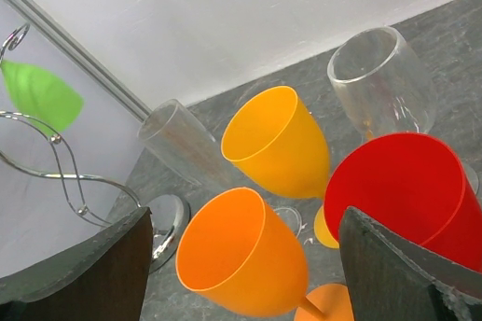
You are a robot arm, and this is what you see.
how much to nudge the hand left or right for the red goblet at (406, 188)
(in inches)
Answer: 4.1 inches right
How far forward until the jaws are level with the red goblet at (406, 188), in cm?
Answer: 7.5 centimetres
